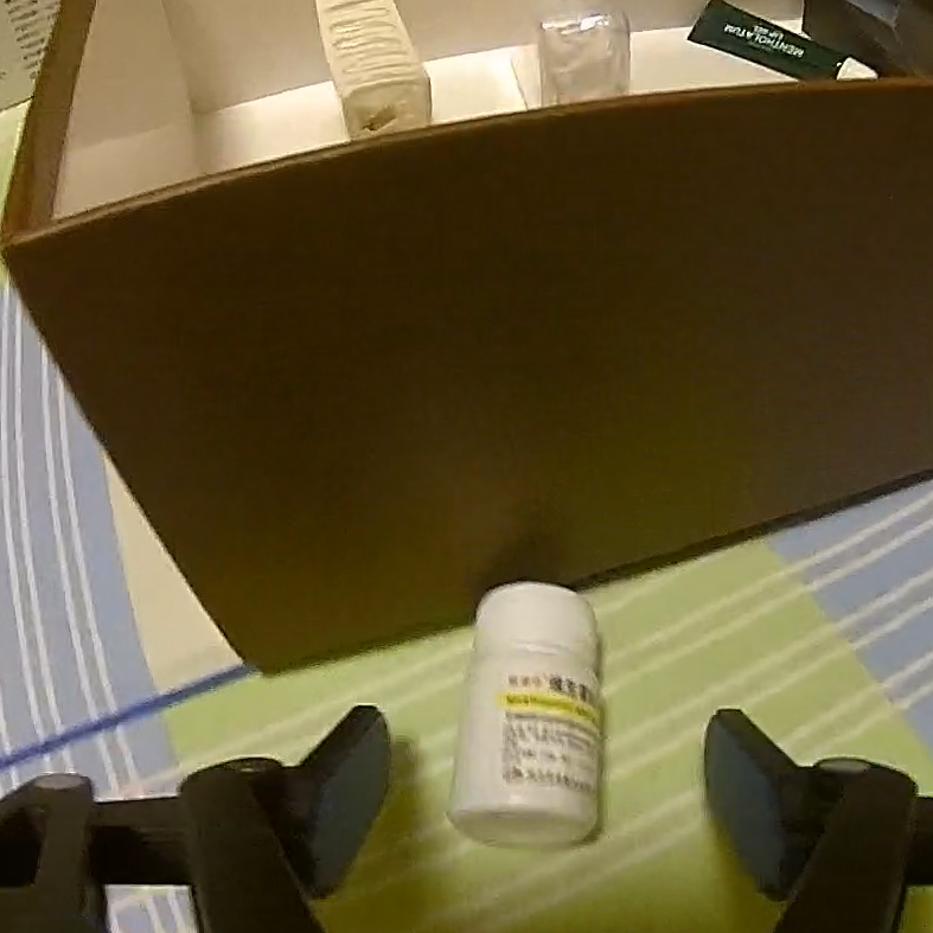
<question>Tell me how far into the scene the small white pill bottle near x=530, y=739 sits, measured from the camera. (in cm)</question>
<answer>Approx. 15.4 cm.</answer>
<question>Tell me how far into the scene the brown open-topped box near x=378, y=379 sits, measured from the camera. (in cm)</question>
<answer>Approx. 12.4 cm.</answer>
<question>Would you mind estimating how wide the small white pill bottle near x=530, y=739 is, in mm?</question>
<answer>Approx. 26 mm.</answer>
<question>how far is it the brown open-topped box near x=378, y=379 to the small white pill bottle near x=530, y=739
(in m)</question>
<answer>Approx. 0.070 m.</answer>
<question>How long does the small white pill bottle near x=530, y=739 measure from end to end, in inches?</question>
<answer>Approx. 2.0 in.</answer>
